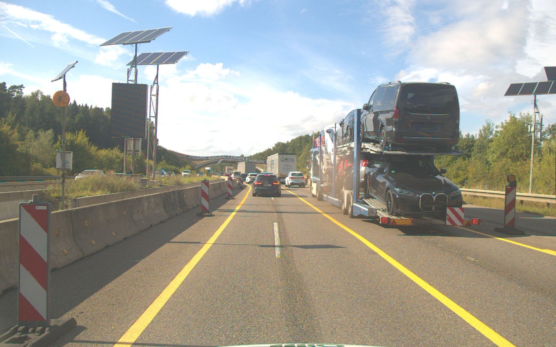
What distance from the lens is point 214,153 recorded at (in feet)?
54.7

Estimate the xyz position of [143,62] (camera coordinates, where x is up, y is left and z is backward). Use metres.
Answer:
(5.10, 6.85, -23.04)

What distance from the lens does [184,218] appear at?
15.5 m

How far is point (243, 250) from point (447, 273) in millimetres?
3865

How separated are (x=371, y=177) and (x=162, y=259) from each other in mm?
8455

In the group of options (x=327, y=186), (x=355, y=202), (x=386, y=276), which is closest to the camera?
(x=386, y=276)

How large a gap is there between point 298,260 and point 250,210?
10.6 metres

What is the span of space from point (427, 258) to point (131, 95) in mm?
13998

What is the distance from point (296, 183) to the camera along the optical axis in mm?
49580

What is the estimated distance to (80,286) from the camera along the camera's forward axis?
167 inches

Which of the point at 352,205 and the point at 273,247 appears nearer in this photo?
the point at 273,247

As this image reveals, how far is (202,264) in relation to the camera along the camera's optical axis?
7790mm

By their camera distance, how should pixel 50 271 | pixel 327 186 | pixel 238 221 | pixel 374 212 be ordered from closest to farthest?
pixel 50 271 < pixel 374 212 < pixel 238 221 < pixel 327 186

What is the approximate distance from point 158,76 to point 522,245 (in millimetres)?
18156

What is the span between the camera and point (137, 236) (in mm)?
11134

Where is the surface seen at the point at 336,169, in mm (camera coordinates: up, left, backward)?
(46, -2279, -19776)

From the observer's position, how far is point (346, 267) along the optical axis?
25.4 feet

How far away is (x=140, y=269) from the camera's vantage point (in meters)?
7.28

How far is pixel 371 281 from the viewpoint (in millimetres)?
6769

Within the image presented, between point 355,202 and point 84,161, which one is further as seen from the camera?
point 84,161

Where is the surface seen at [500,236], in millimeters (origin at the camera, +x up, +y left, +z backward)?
(-1558, -5451, -11684)

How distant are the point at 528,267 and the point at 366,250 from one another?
2.96 m

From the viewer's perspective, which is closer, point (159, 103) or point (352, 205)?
point (352, 205)
